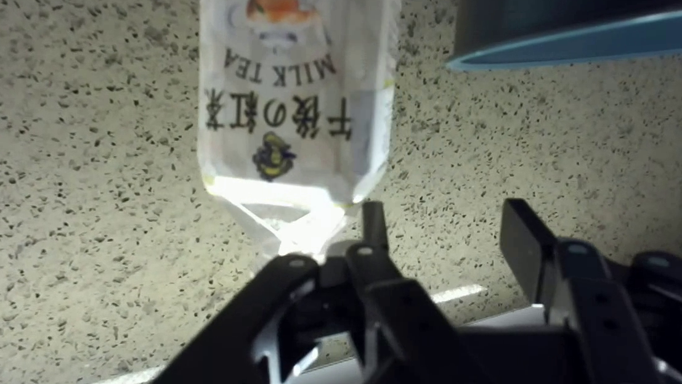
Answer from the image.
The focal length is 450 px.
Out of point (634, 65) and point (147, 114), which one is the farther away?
point (634, 65)
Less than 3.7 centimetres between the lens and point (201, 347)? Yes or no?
no
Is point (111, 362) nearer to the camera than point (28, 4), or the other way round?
point (28, 4)
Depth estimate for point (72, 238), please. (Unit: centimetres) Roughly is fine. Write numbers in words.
twenty-four centimetres
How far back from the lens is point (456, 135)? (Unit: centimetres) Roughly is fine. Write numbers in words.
thirty-one centimetres
